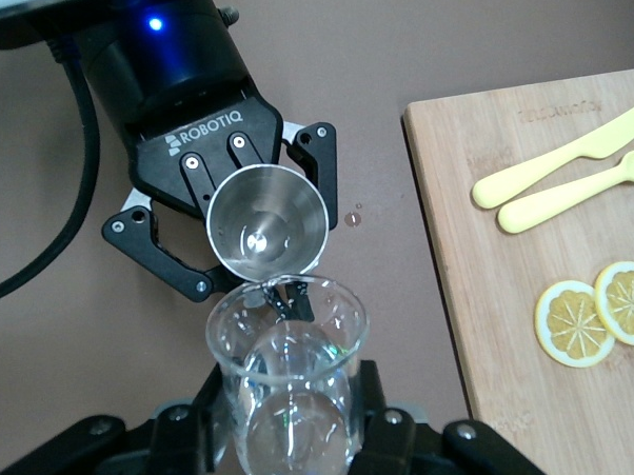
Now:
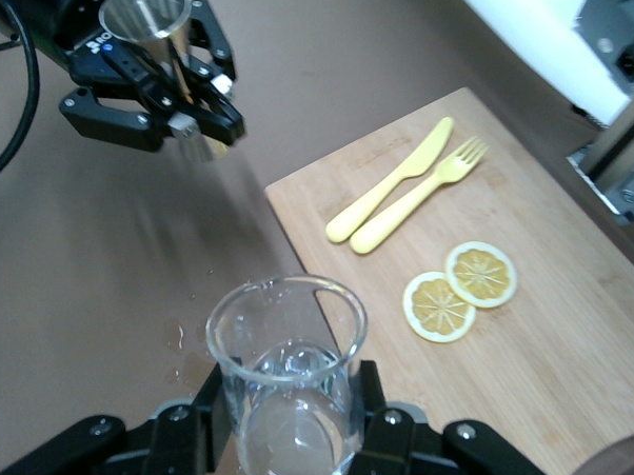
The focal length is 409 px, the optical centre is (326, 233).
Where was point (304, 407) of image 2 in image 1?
moved
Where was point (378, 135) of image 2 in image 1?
[564, 87]
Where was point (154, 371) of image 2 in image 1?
hidden
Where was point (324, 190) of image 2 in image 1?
[482, 134]
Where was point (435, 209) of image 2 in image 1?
[604, 207]
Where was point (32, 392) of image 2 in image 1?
[55, 261]
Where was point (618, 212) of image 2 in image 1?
out of view
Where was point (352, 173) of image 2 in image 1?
[520, 125]
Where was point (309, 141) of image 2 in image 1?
[469, 60]
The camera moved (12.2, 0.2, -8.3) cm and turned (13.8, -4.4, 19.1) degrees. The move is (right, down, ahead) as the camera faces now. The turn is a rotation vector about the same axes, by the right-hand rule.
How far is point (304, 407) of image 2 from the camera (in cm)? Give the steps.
Same point in image 1: it moved, so can't triangulate
Estimated depth ≈ 13.4 cm
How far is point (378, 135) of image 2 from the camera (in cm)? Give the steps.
Same point in image 1: (564, 87)
Lens distortion: small
With the camera's turn undone = (564, 87) rotated by (-13.8, 4.4, -19.1) degrees = (543, 115)
Disparity in x = 543 - 378 = 165 px
Pixels from centre = 543 - 326 = 217 px
Depth = (focal length * move right - pixels from centre * move ahead) / disparity = (409 * 12.2 - 217 * (-8.3)) / 165 = (4989.8 - (-1801.1)) / 165 = 6790.9 / 165 = 41.2 cm
